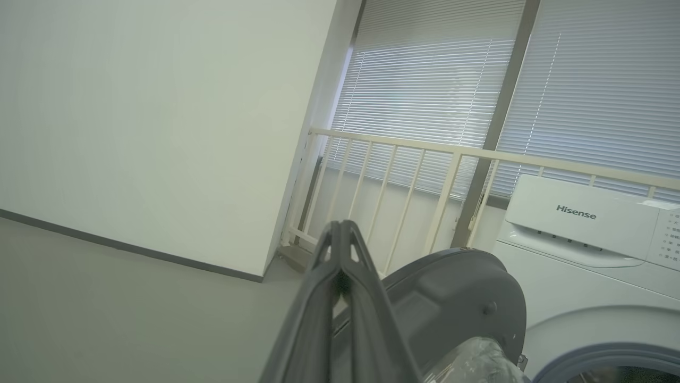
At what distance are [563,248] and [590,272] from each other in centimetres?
4.8

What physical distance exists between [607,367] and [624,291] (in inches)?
4.54

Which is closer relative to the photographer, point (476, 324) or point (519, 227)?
point (476, 324)

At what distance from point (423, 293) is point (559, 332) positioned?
0.351m

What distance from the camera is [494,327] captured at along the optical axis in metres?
0.261

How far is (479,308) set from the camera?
0.770ft

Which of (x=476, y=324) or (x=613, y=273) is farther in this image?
(x=613, y=273)

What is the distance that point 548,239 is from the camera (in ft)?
1.389

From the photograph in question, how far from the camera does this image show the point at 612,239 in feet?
1.239

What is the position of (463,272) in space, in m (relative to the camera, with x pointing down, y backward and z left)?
(0.076, -0.230, -0.110)

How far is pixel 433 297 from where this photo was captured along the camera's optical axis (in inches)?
8.06

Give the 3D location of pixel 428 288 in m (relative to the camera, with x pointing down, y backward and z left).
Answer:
(0.082, -0.209, -0.072)

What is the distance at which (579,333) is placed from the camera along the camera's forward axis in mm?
371

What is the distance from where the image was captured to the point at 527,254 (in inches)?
16.84

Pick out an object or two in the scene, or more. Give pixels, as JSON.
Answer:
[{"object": "pale wall", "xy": [159, 106]}, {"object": "cream railing", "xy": [424, 154]}]

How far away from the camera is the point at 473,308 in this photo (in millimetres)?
228

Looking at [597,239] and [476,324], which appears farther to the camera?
[597,239]

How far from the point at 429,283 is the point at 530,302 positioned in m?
0.326
